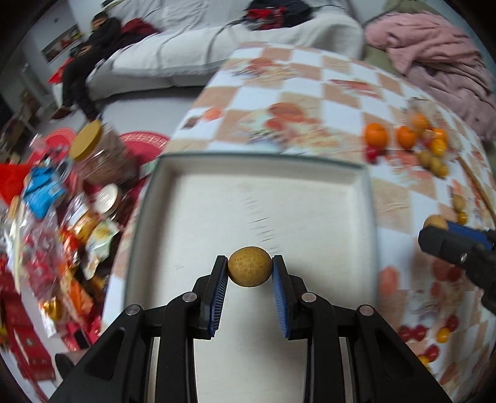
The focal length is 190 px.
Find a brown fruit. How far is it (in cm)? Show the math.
Location: (249, 270)
Edges: (227, 267), (272, 267)
Apparent size = 272 - 227 = 45 px
Actual size ≈ 2.7 cm
Distance from the camera = focal length · actual size / apparent size = 190 · 2.7 / 45 = 11.4 cm
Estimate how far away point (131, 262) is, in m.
0.144
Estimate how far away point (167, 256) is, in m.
0.170
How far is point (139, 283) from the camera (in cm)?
15.3
